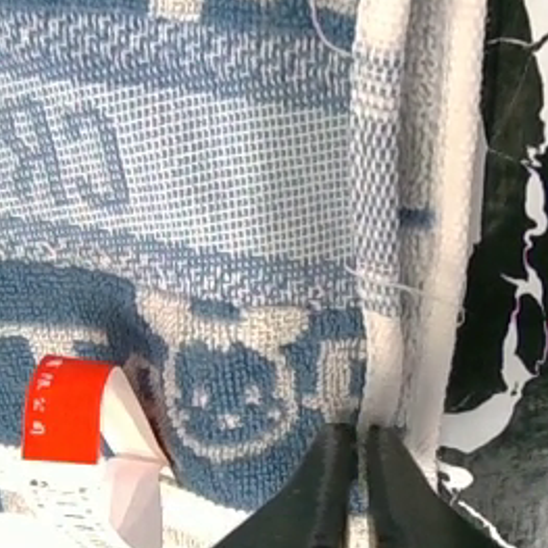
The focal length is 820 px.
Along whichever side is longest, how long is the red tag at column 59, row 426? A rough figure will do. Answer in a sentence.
I'd put the red tag at column 59, row 426 at 2 cm.
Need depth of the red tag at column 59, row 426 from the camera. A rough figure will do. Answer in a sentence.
That's 14 cm.
